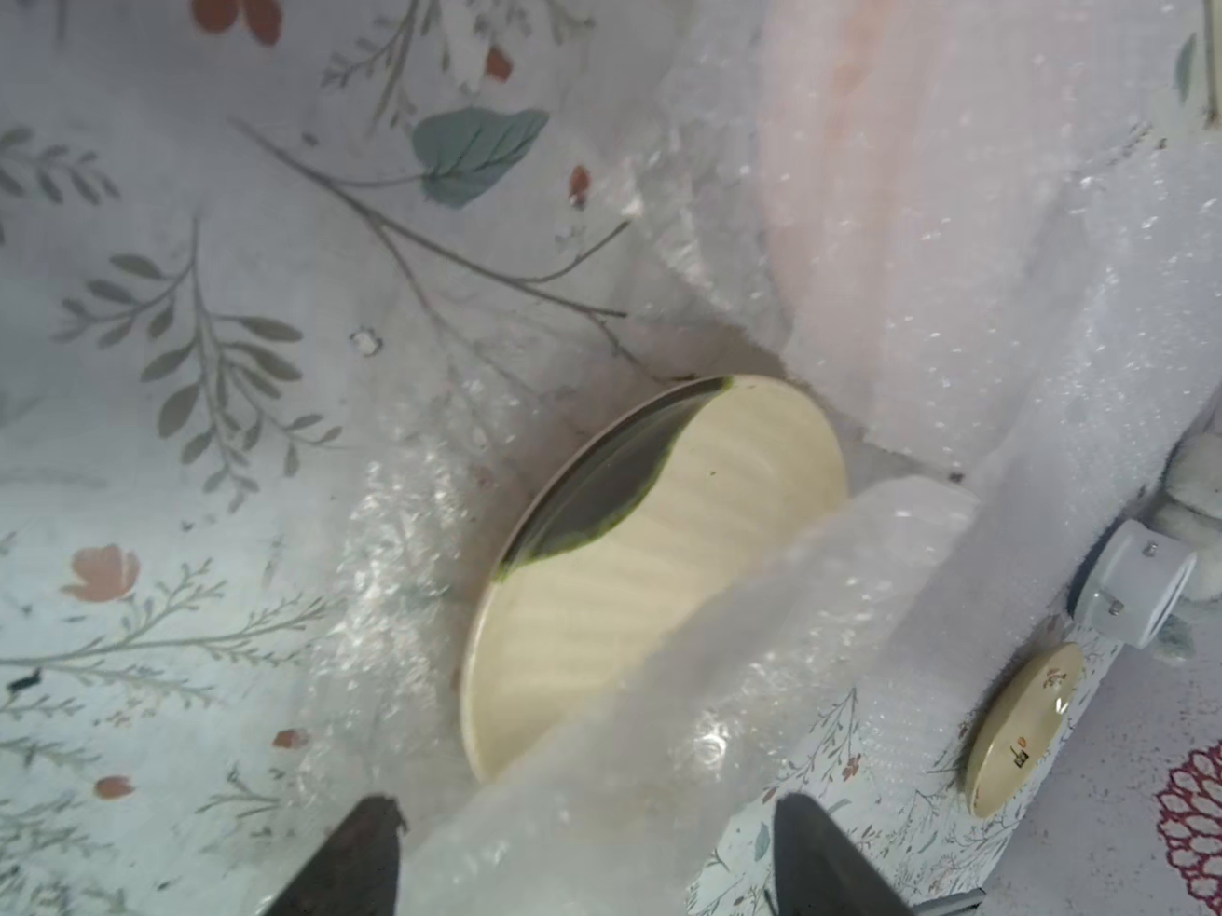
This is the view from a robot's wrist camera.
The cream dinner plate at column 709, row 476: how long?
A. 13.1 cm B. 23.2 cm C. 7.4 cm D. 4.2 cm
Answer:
A
